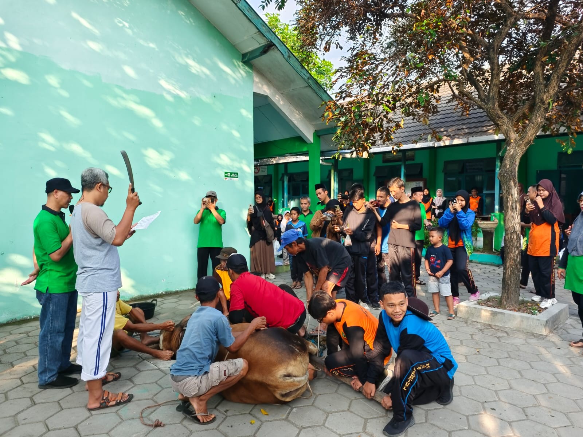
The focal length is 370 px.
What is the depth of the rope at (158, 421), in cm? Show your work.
Edge pixels: (139, 413), (176, 403)
Actual span ≈ 29.1 cm
Span in pixels = sqrt((176 - 139)^2 + (413 - 403)^2) = 38 px
Depth = focal length * actual span / span in pixels = 370 * 29.1 / 38 = 283.3 cm
